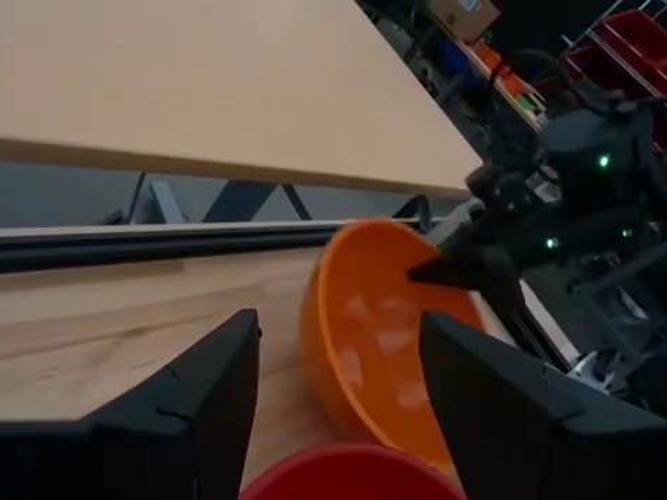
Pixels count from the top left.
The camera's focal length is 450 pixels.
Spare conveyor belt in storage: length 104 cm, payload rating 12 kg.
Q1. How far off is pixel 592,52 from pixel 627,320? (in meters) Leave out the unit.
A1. 2.07

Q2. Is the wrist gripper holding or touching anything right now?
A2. It's not clear from this view: the orange bowl shows between the open fingers, but no firm grip is visible.

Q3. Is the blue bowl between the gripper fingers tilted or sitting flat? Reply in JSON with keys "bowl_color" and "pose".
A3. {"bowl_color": "orange, not blue", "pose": "tilted"}

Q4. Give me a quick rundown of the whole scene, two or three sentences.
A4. Two black gripper fingers reach in from the bottom, with a tilted orange bowl beyond them and a red rounded rim at the bottom edge. There's a light wooden surface below and another pale tabletop at the upper left. On the right is a dark robot arm with small green lights, and behind it a cluttered background with a cardboard box and red bins.

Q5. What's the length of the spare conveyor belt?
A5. The spare conveyor belt is 104 cm long.

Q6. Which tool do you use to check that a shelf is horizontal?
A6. A spirit level

